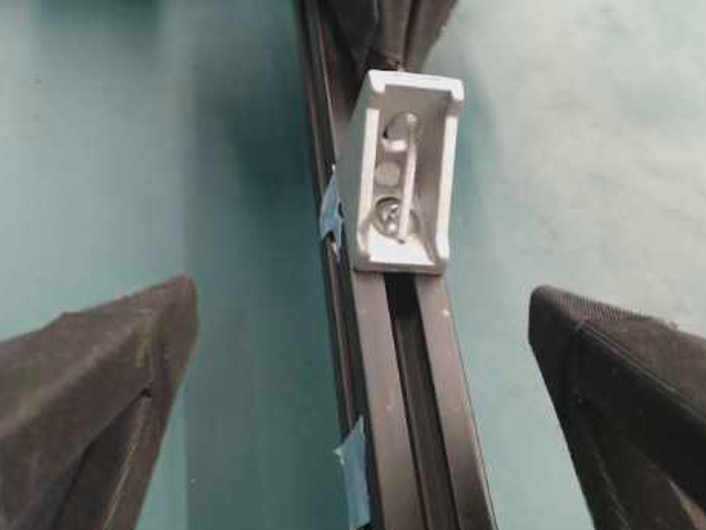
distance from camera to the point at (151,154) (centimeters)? I'd estimate 24.4 cm.
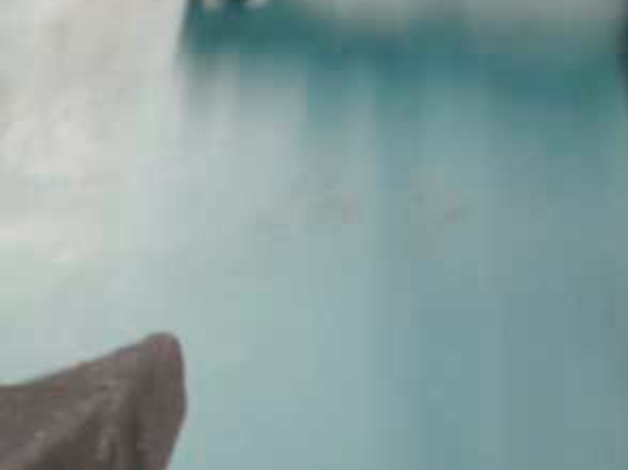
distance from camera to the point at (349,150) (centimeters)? I'd estimate 38.0 cm.
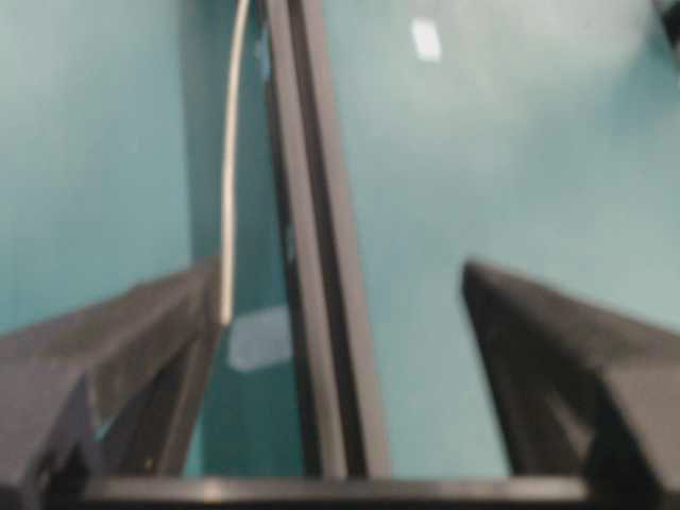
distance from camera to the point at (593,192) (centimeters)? I'd estimate 28.6 cm.
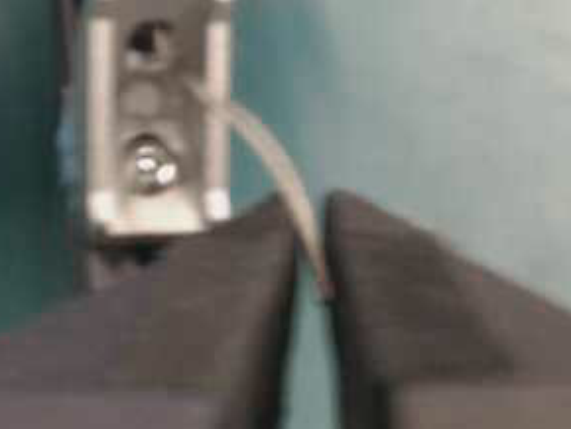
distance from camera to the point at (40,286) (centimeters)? I'd estimate 20.7 cm.
